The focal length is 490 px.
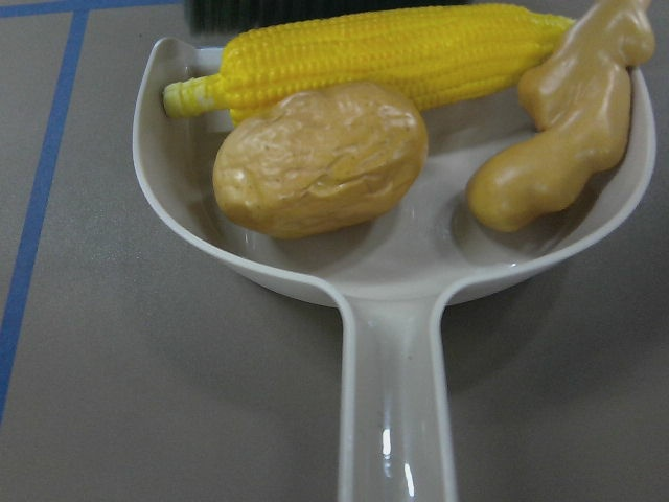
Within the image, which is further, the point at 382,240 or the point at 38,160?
the point at 38,160

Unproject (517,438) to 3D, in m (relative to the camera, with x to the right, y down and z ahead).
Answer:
(0.076, 0.076, 0.201)

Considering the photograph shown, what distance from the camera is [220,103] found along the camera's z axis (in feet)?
0.695

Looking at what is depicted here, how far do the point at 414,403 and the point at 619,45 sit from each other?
0.541 ft

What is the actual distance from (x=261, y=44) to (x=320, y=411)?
15.9 centimetres

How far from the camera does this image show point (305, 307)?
0.226 metres

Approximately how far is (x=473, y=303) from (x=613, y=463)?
84 mm

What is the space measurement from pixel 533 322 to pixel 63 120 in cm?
26.9

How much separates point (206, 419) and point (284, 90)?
0.476 ft

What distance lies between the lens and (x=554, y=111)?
0.658ft

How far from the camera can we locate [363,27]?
211 mm

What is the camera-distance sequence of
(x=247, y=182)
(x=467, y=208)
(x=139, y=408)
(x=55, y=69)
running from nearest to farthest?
(x=247, y=182), (x=139, y=408), (x=467, y=208), (x=55, y=69)

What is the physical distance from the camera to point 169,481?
0.203 metres

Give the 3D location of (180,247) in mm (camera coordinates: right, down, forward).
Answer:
(-77, -3, 241)

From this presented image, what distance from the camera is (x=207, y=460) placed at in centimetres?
20.5

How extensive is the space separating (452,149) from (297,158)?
0.097 metres

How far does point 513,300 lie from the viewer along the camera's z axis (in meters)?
0.222

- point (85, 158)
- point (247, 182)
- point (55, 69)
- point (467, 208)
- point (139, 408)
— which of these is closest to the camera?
point (247, 182)

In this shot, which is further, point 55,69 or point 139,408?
point 55,69

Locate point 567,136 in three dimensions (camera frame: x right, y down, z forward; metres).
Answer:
(0.092, -0.047, 0.193)

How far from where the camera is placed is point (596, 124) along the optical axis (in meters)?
0.190

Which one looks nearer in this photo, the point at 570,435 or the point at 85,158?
the point at 570,435

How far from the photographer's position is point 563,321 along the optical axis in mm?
217
